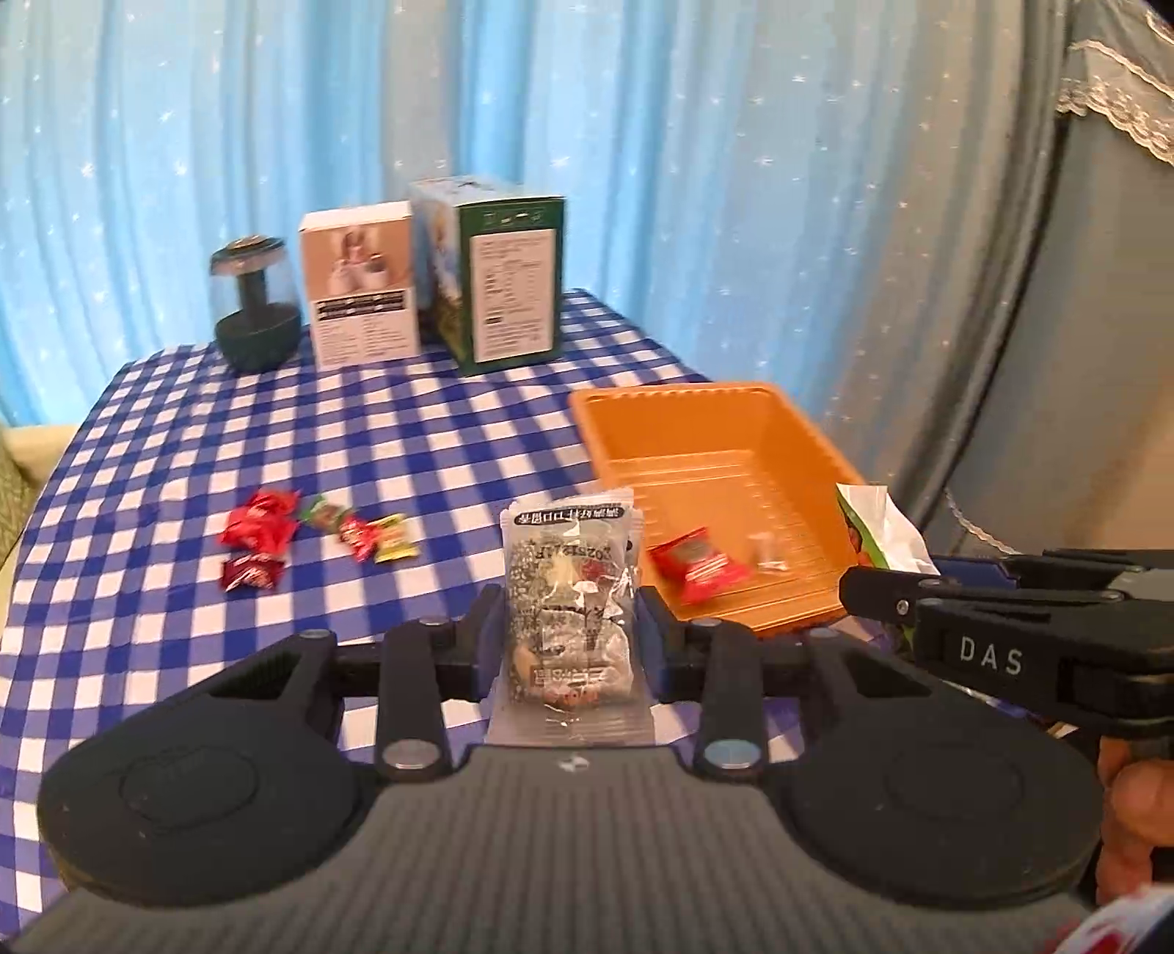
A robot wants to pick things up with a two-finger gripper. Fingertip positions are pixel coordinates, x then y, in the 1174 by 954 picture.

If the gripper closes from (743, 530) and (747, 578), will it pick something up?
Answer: No

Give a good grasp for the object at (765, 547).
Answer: [[756, 524], [781, 593]]

